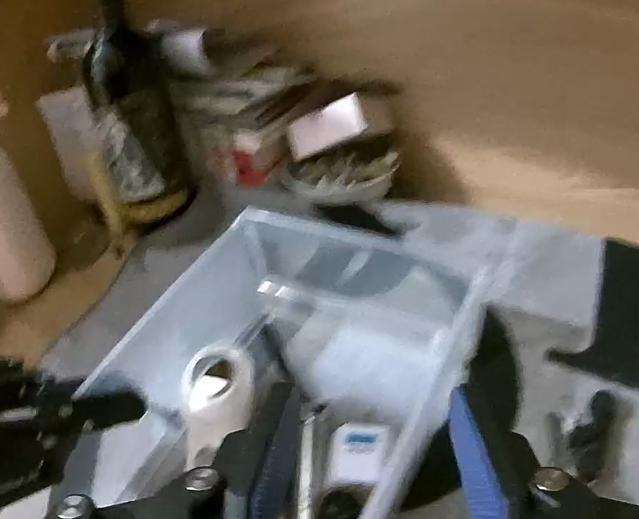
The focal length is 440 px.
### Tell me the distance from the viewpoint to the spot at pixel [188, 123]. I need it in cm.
Close to 37.8 centimetres.

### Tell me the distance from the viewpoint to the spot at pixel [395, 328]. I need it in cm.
Close to 28.3 centimetres.

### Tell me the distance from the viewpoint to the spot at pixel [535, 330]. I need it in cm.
Close to 27.1 centimetres.

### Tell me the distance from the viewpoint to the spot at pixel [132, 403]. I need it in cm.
Close to 20.4 centimetres.

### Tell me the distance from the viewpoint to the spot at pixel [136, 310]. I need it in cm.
Close to 34.5 centimetres.

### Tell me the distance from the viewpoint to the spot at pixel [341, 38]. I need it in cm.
Close to 38.9 centimetres.

